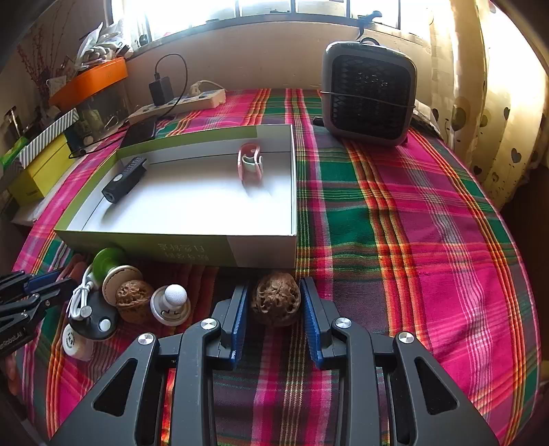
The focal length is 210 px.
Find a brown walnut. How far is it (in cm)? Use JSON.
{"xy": [275, 297], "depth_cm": 10.2}
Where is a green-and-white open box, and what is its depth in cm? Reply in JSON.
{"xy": [261, 247], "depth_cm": 12.1}
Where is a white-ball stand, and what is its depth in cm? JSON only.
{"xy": [172, 304], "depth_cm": 9.9}
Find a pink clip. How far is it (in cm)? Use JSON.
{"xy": [249, 165], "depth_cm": 19.0}
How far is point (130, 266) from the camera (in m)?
0.12
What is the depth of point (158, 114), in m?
0.38
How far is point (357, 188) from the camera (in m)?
0.19
